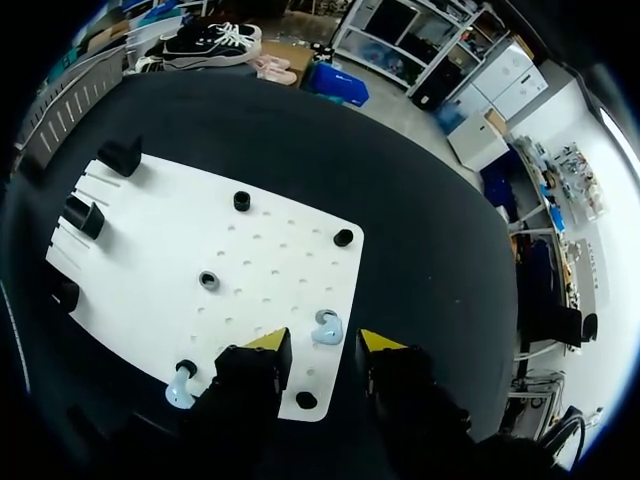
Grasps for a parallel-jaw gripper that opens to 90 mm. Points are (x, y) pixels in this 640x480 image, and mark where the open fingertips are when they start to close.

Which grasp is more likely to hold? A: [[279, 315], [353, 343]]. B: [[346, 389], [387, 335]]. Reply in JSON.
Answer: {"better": "A", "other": "misses"}

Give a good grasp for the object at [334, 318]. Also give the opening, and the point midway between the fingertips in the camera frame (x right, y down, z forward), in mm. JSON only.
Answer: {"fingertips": [[288, 308], [350, 342]], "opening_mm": 48, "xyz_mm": [-2, 49, 131]}

